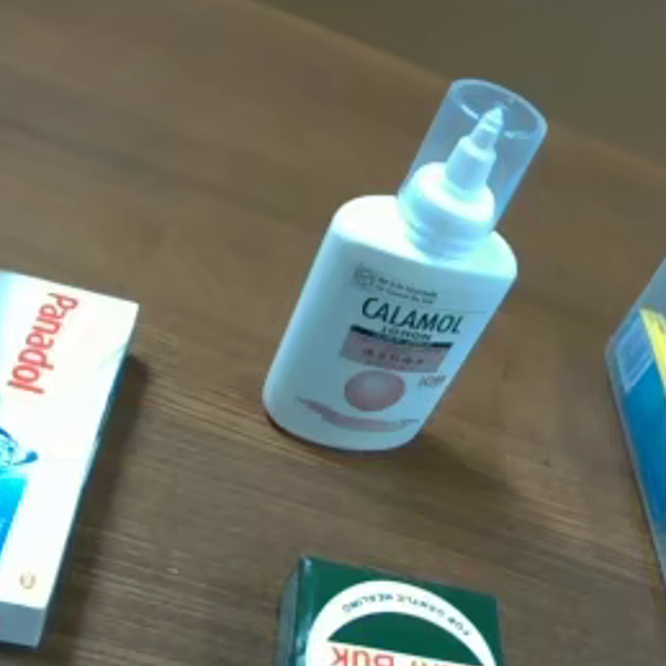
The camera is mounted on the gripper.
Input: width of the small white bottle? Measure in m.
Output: 0.060
